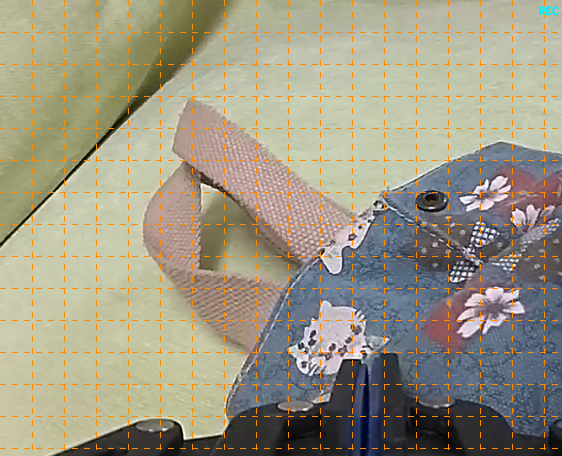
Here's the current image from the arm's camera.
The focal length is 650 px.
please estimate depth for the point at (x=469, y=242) It's 197 millimeters away.
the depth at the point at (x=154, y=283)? 360 millimeters.
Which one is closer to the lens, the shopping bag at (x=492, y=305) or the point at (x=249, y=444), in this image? I'd say the point at (x=249, y=444).
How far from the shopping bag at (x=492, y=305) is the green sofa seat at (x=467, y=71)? The distance is about 259 millimeters.
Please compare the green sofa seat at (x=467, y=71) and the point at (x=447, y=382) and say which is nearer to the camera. The closer one is the point at (x=447, y=382).
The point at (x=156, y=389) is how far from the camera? Looks like 297 millimeters.
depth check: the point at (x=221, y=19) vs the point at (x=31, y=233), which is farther The point at (x=221, y=19) is more distant.
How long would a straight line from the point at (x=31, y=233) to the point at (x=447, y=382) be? Close to 414 millimeters.
